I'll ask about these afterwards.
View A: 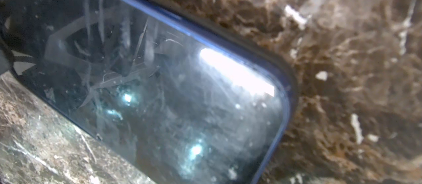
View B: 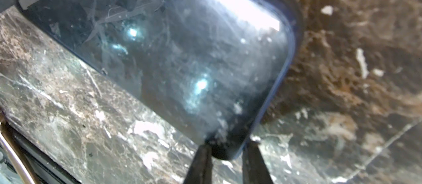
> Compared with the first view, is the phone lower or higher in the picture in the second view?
higher
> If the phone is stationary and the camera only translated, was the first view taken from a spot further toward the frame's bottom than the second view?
no
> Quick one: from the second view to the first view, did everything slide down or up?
down
